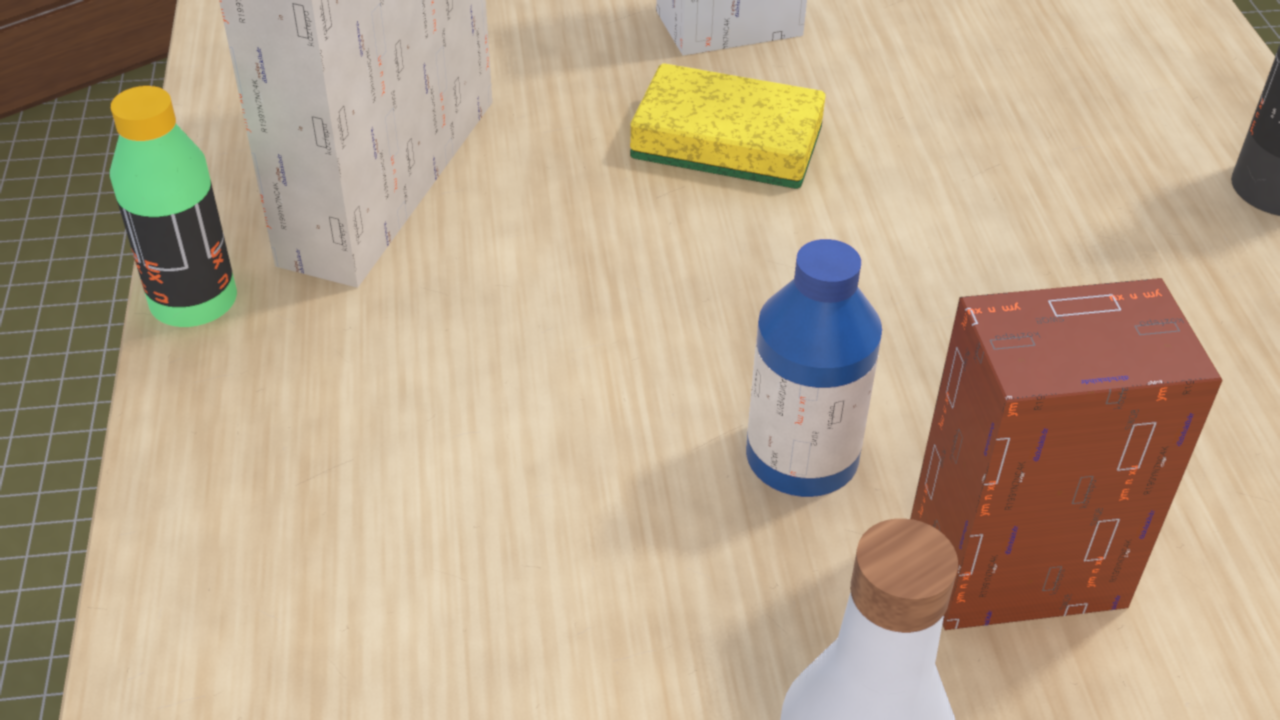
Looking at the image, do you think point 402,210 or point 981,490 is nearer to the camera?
point 981,490

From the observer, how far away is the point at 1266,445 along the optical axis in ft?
2.591

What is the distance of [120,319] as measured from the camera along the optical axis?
209.8 centimetres

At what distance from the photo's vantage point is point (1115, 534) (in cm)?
66.8

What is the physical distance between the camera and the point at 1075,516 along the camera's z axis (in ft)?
2.145

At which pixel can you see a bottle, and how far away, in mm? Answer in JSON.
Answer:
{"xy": [169, 212], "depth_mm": 786}

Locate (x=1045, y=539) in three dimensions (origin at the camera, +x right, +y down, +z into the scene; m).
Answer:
(0.180, 0.080, 0.663)

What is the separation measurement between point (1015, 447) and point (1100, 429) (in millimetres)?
36

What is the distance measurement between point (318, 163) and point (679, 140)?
0.784 feet

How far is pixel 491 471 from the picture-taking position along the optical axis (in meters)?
0.769

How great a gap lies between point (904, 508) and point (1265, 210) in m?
0.351

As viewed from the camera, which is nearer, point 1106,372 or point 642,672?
point 1106,372

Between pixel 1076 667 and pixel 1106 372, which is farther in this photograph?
pixel 1076 667

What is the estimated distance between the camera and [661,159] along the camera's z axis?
0.951 meters

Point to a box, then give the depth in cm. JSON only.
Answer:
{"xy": [1060, 445], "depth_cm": 61.7}

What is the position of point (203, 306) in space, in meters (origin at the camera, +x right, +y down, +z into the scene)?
(-0.245, -0.030, 0.836)

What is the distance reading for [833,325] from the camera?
690mm

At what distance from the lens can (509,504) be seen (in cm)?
75.4

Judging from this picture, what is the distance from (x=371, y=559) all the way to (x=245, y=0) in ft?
0.938
